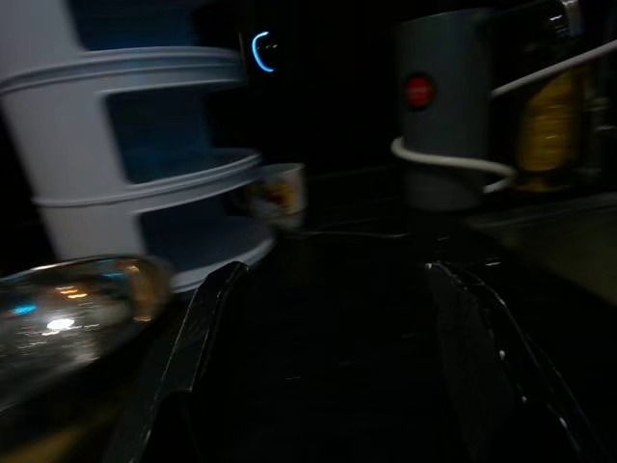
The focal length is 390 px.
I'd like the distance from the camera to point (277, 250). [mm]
469

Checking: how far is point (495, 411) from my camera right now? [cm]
7.0

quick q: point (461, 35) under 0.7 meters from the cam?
yes

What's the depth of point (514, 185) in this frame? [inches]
22.7

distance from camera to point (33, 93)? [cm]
32.3

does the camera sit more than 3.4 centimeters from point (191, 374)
yes

